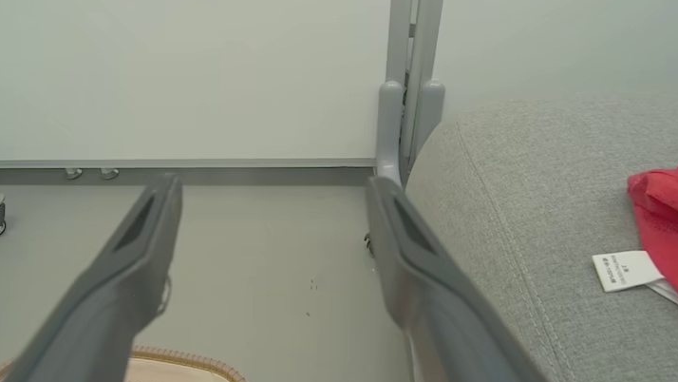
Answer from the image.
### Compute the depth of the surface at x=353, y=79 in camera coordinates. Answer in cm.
81.3 centimetres

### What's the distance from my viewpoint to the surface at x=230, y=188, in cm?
94.8 centimetres

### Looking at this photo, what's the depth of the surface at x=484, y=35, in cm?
77.6 centimetres

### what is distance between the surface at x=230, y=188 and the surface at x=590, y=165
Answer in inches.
26.9 inches

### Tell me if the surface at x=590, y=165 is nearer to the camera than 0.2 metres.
No

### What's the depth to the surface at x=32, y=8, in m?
0.696 metres

